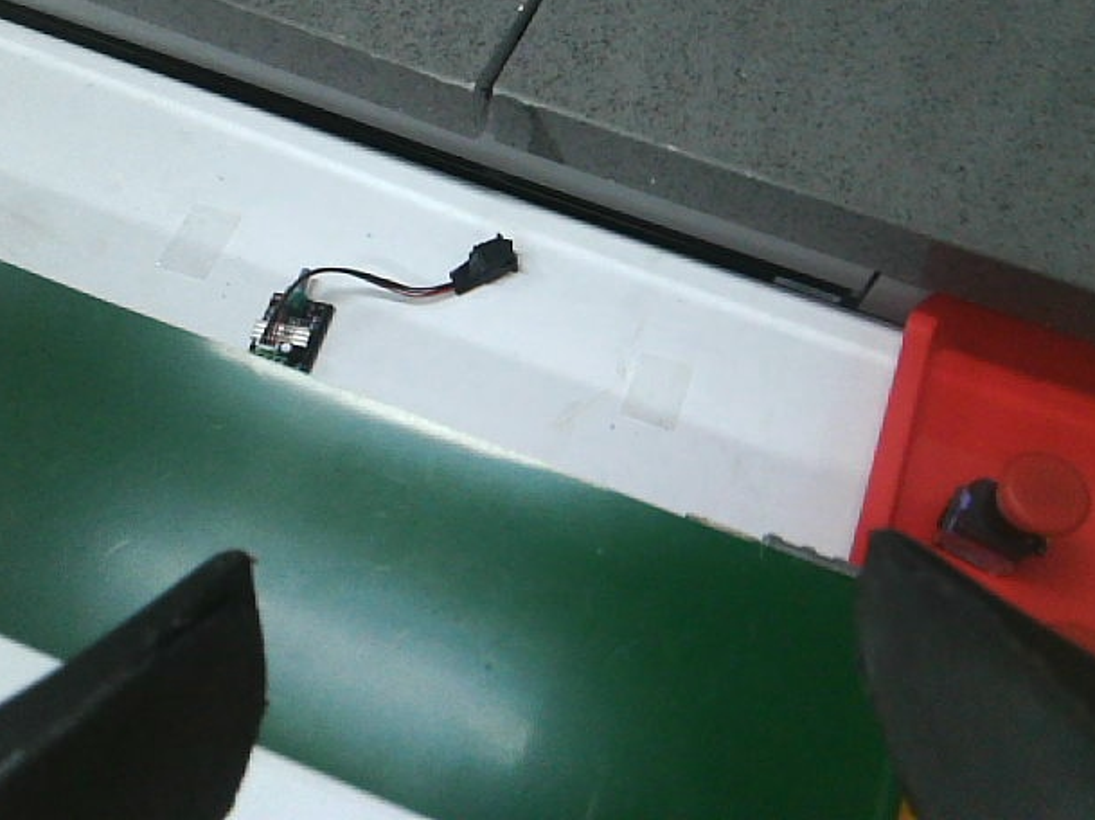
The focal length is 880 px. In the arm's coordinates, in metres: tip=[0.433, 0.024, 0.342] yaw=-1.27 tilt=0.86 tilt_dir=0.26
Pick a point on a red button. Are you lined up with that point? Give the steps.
Red button: at (1043, 491)
Going straight down, the gripper lands at: (544, 768)
Error right in the image ~ 0.212 m
Error up in the image ~ 0.104 m
Image right, in the arm's axes = (cos(yaw), sin(yaw)) = (cos(-1.27), sin(-1.27)) = (0.296, -0.955)
Image up, in the arm's axes = (-sin(yaw), cos(yaw)) = (0.955, 0.296)
Move = error right * image right + error up * image up = 0.212 * (0.296, -0.955) + 0.104 * (0.955, 0.296) = (0.162, -0.172) m
Target = tip + move = (0.433, 0.024) + (0.162, -0.172) = (0.595, -0.148) m
Distance to move = sqrt(0.162**2 + (-0.172)**2) = 0.236 m
Lined up (within 0.02 m)? 0.236 >= 0.02, so no
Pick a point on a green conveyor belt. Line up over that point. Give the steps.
Green conveyor belt: at (504, 639)
Going straight down, the gripper lands at: (544, 768)
Error right in the image ~ -0.016 m
Error up in the image ~ 0.047 m
Image right, in the arm's axes = (cos(yaw), sin(yaw)) = (cos(-1.27), sin(-1.27)) = (0.296, -0.955)
Image up, in the arm's axes = (-sin(yaw), cos(yaw)) = (0.955, 0.296)
Move = error right * image right + error up * image up = -0.016 * (0.296, -0.955) + 0.047 * (0.955, 0.296) = (0.040, 0.029) m
Target = tip + move = (0.433, 0.024) + (0.040, 0.029) = (0.473, 0.053) m
Distance to move = sqrt(0.040**2 + 0.029**2) = 0.049 m
Lined up to begin with (within 0.02 m)? 0.049 >= 0.02, so no
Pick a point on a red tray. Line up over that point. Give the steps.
Red tray: at (991, 387)
Going straight down, the gripper lands at: (544, 768)
Error right in the image ~ 0.245 m
Error up in the image ~ 0.190 m
Image right, in the arm's axes = (cos(yaw), sin(yaw)) = (cos(-1.27), sin(-1.27)) = (0.296, -0.955)
Image up, in the arm's axes = (-sin(yaw), cos(yaw)) = (0.955, 0.296)
Move = error right * image right + error up * image up = 0.245 * (0.296, -0.955) + 0.190 * (0.955, 0.296) = (0.254, -0.178) m
Target = tip + move = (0.433, 0.024) + (0.254, -0.178) = (0.687, -0.154) m
Distance to move = sqrt(0.254**2 + (-0.178)**2) = 0.310 m
Lined up to begin with (within 0.02 m)? 0.310 >= 0.02, so no
